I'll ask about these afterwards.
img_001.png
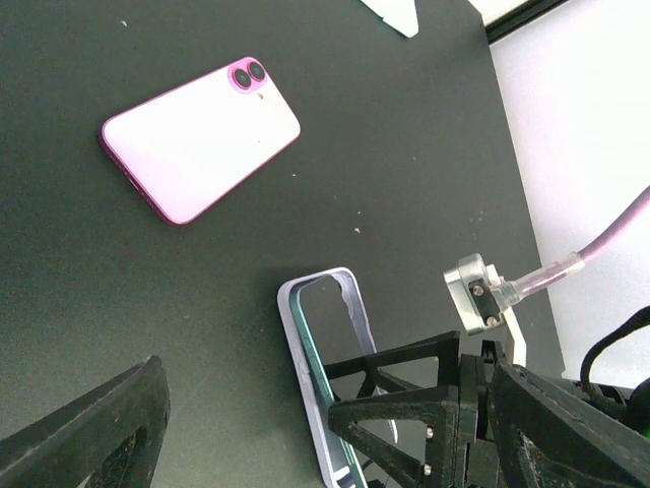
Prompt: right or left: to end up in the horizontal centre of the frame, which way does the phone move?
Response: right

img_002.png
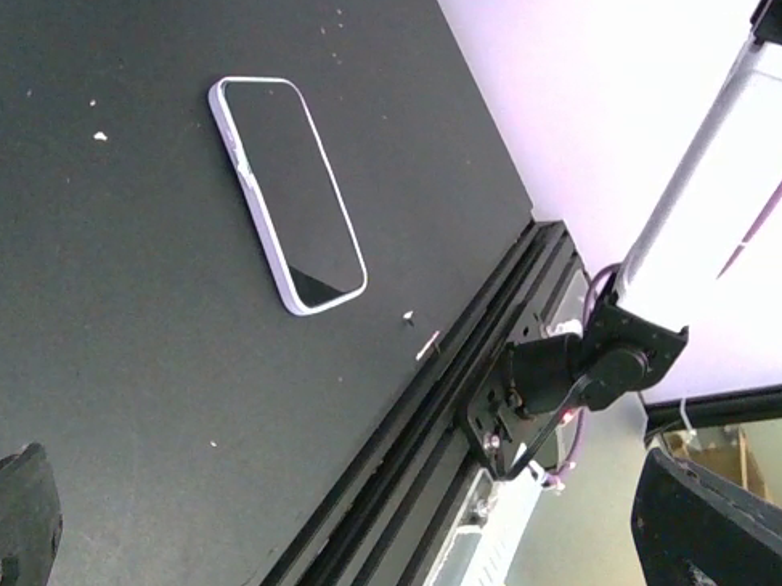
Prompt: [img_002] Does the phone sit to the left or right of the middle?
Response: left

